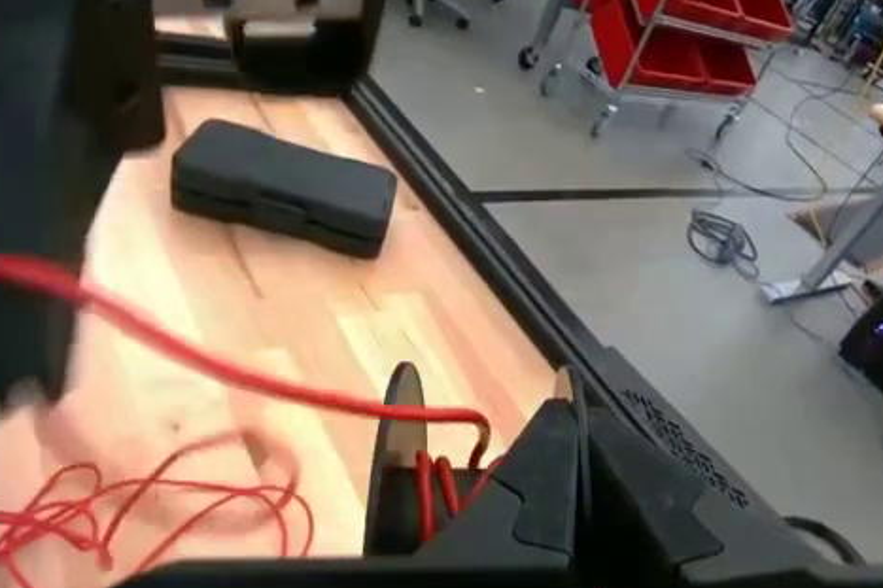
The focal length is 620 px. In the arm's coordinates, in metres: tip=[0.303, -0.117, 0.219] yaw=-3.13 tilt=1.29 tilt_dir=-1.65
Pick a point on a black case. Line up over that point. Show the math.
Black case: at (282, 180)
Spot straight below the gripper: below the image
Gap right in the image ≈ -0.146 m
Gap up in the image ≈ 0.354 m
Image right, in the arm's axes = (cos(yaw), sin(yaw)) = (cos(-3.13), sin(-3.13)) = (-1.000, -0.012)
Image up, in the arm's axes = (-sin(yaw), cos(yaw)) = (0.012, -1.000)
Move = gap right * image right + gap up * image up = -0.146 * (-1.000, -0.012) + 0.354 * (0.012, -1.000) = (0.150, -0.352) m
Target = tip + move = (0.303, -0.117) + (0.150, -0.352) = (0.453, -0.469) m
Length of the move = sqrt(0.150^2 + (-0.352)^2) = 0.383 m
Lined up already (within 0.02 m)? 0.383 >= 0.02, so no
